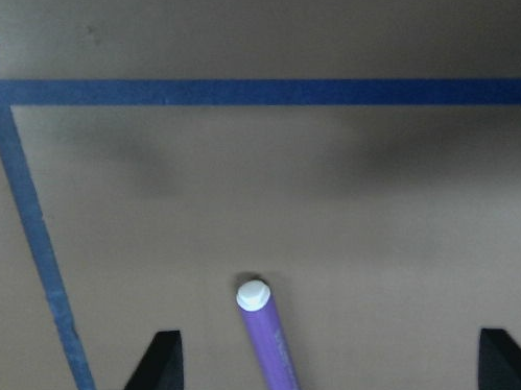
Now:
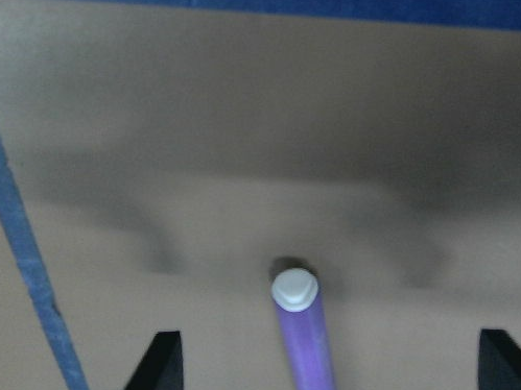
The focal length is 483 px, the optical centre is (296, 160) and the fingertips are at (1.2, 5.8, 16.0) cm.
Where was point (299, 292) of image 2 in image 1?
[255, 296]
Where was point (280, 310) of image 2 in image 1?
[244, 311]
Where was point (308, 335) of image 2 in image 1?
[267, 331]
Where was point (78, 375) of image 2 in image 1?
out of view
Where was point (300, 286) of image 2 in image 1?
[256, 291]
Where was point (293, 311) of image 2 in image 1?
[253, 310]
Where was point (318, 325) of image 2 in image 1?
[275, 323]
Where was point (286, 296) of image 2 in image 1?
[247, 301]
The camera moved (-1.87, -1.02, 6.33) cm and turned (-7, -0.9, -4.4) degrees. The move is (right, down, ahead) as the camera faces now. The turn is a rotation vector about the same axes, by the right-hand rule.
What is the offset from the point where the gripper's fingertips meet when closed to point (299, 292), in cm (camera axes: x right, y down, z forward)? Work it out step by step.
Same point in image 1: (255, 296)
Lens distortion: small
Without the rotation = (255, 296) rotated by (7, 0.9, 4.4) degrees = (256, 231)
Disparity in y = 231 - 292 = -61 px
Pixels from centre = 231 - 160 = 71 px
Depth = (focal length * move down - pixels from centre * move ahead) / disparity = (483 * (-1.02) - 71 * 6.33) / (-61) = (-492.66 - 449.43) / (-61) = -942.09 / (-61) = 15.4 cm
Right of the camera = (x - centre x) * depth / focal length = (299 - 296) * 15.4 / 483 = 0.1 cm
Down from the camera = (y - centre y) * depth / focal length = (292 - 160) * 15.4 / 483 = 4.2 cm
Offset = (right, down, depth) - fingertips = (0.1, 4.2, 15.4) - (1.2, 5.8, 16.0) = (-1.1, -1.6, -0.6) cm
Would closing now pinch that exact spot? maybe
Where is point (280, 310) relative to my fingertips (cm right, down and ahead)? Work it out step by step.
Same point in image 1: (244, 311)
Lens distortion: small
Without the rotation = (244, 311) rotated by (7, 0.9, 4.4) degrees = (244, 244)
Disparity in y = 244 - 310 = -66 px
Pixels from centre = 244 - 160 = 84 px
Depth = (focal length * move down - pixels from centre * move ahead) / disparity = (483 * (-1.02) - 84 * 6.33) / (-66) = (-492.66 - 531.72) / (-66) = -1024.38 / (-66) = 15.5 cm
Right of the camera = (x - centre x) * depth / focal length = (280 - 296) * 15.5 / 483 = -0.5 cm
Down from the camera = (y - centre y) * depth / focal length = (310 - 160) * 15.5 / 483 = 4.8 cm
Offset = (right, down, depth) - fingertips = (-0.5, 4.8, 15.5) - (1.2, 5.8, 16.0) = (-1.7, -1.0, -0.5) cm
Would closing now pinch that exact spot? maybe
